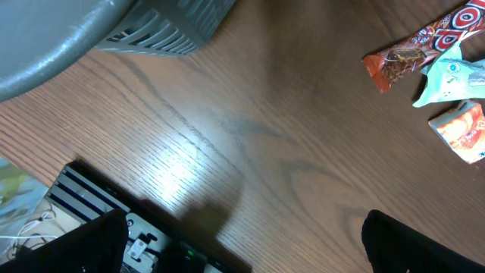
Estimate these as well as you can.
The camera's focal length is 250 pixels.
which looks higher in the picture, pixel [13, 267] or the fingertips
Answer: The fingertips
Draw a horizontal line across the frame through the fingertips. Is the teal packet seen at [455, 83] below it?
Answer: No
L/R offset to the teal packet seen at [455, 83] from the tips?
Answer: 9.7 inches right
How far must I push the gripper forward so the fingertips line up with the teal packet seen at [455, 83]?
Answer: Approximately 8.3 inches
